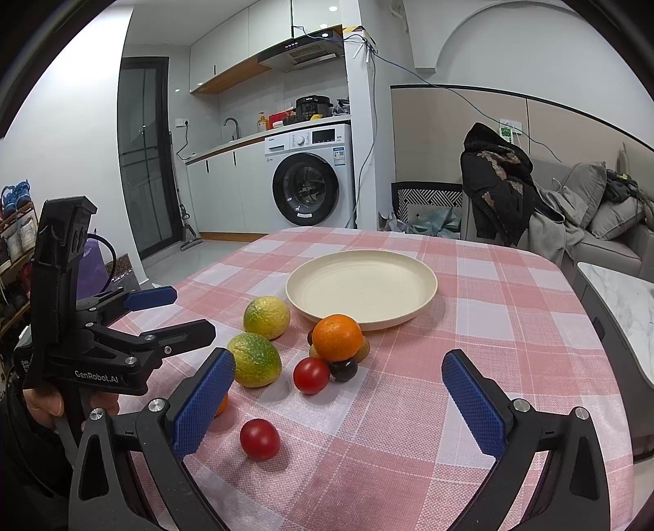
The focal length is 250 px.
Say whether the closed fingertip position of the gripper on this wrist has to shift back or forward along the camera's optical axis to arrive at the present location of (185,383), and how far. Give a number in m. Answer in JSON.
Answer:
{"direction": "back", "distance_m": 0.055}

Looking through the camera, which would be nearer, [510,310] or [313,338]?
[313,338]

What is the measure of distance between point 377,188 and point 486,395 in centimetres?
147.4

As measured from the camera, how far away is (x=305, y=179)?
1.590 metres

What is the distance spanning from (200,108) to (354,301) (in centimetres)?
279.9

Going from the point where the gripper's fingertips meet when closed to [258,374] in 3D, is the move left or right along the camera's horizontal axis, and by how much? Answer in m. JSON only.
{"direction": "left", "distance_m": 0.067}

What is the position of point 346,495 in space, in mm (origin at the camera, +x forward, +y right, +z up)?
(117, 5, -136)

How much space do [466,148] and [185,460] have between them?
1357mm

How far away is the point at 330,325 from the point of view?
194 millimetres

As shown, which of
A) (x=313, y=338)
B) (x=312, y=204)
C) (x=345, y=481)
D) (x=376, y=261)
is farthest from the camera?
(x=312, y=204)

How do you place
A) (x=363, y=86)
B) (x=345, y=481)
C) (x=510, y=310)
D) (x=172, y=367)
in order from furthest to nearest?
1. (x=363, y=86)
2. (x=510, y=310)
3. (x=172, y=367)
4. (x=345, y=481)

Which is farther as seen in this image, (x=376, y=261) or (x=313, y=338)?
(x=376, y=261)

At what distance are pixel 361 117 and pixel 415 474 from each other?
4.882 feet

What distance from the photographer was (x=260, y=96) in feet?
5.961

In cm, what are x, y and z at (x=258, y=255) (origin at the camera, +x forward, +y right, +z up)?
(50.1, -16.9, 5.7)

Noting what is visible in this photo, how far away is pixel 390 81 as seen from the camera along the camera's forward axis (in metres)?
1.391

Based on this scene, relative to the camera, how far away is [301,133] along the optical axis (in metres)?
1.320

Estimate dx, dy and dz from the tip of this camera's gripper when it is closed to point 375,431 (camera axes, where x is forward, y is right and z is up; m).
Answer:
(0.033, 0.026, -0.074)

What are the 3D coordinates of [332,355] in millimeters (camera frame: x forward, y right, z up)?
(188, -5, -56)

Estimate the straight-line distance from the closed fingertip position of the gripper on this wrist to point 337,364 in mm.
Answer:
75

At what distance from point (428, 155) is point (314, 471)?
74.94 inches

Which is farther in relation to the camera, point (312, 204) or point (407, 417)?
point (312, 204)

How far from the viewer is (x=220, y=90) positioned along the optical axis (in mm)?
1832

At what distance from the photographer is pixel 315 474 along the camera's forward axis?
0.433 feet

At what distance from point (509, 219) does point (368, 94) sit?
3.220ft

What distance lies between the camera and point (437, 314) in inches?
11.07

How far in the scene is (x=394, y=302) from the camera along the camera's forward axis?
1.012 feet
